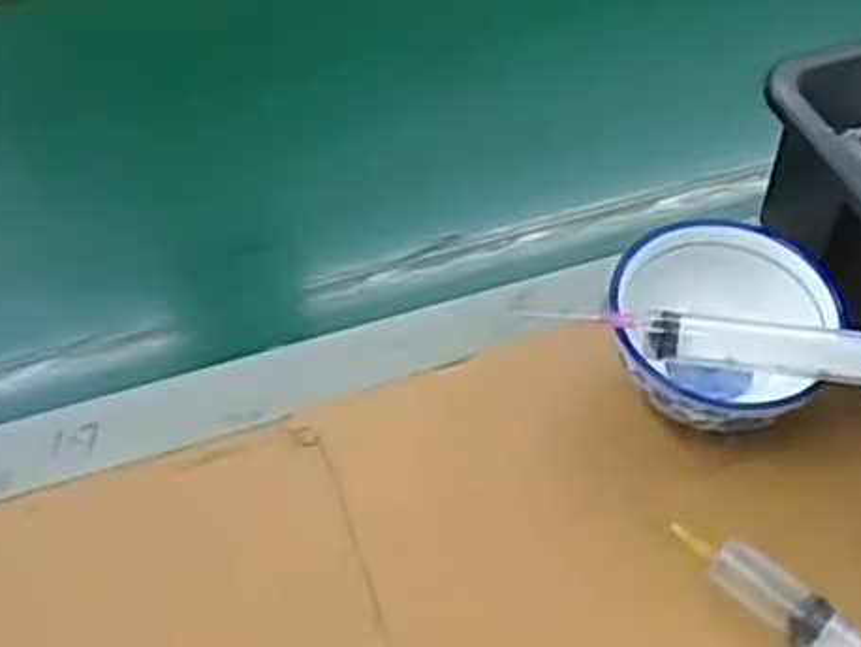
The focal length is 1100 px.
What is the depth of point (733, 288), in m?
0.461
